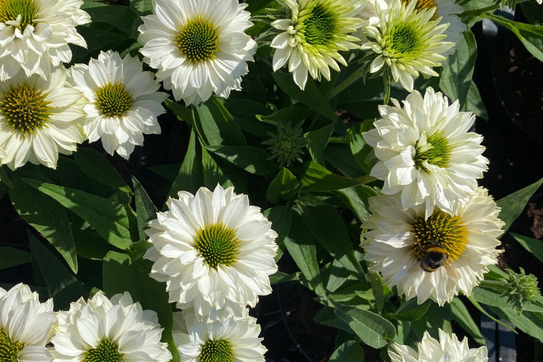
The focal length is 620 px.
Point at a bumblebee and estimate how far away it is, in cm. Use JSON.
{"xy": [437, 259], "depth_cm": 32.9}
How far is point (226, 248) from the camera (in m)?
0.318
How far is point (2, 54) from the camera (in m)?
0.303
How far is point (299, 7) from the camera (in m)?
0.321
